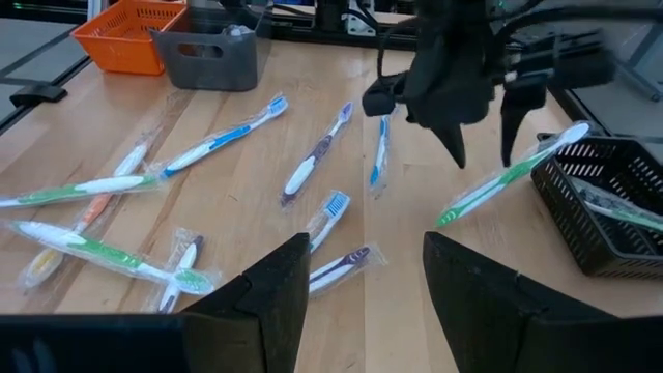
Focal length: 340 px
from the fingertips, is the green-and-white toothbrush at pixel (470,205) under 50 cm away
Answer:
Yep
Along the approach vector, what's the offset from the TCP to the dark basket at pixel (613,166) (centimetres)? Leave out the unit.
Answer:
25.7
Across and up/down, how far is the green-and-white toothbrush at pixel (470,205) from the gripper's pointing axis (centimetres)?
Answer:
12.3 to the right, then 7.5 down
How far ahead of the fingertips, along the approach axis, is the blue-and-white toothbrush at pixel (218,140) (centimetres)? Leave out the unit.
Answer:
28.5
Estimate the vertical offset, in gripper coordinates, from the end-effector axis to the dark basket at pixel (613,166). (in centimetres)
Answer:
5.0 down
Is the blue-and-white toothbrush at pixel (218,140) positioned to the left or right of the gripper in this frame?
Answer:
left
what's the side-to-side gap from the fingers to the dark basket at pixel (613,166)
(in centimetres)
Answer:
29.8 to the right
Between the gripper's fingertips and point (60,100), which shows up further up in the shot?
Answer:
Point (60,100)
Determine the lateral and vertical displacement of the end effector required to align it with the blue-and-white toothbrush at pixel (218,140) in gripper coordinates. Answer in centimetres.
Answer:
14.5 to the left, then 2.8 down
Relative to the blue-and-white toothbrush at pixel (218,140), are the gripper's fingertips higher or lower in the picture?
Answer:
Lower
